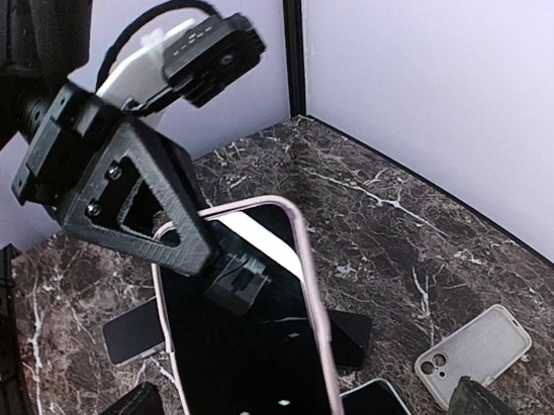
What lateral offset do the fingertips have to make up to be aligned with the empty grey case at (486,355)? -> 21.0 cm right
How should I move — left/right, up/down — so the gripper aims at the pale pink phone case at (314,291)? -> 0.3 cm right, 0.6 cm up
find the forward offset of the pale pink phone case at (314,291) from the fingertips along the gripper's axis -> 5.1 cm
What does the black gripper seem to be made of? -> It seems to be made of black plastic.
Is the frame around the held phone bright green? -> No, it's pale pink.
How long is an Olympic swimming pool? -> 50 metres
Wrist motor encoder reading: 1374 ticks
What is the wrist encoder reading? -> 1374 ticks
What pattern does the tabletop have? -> The tabletop has a dark marbled pattern with pale veins.
